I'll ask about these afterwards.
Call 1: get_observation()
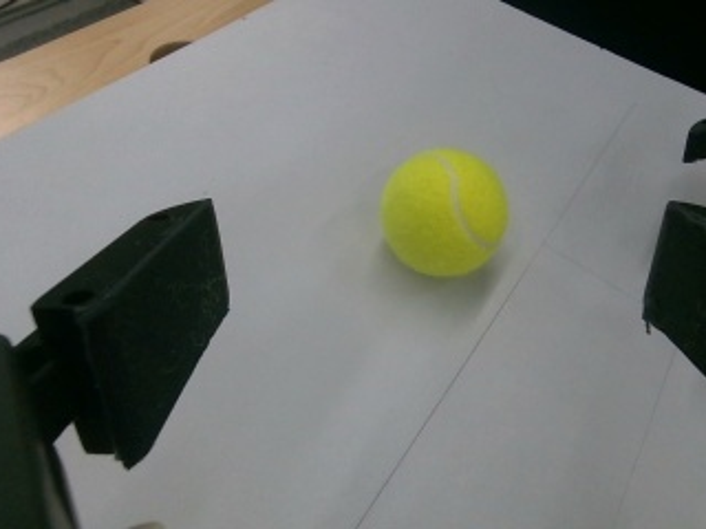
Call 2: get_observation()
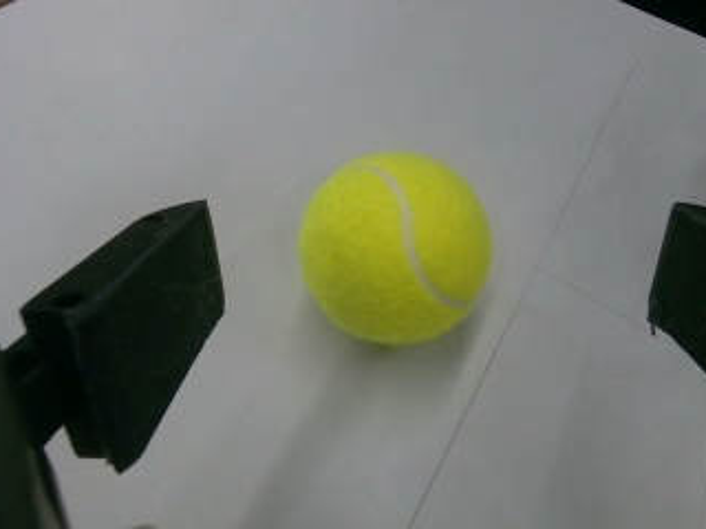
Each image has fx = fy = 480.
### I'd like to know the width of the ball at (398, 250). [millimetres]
Approximately 61 mm.

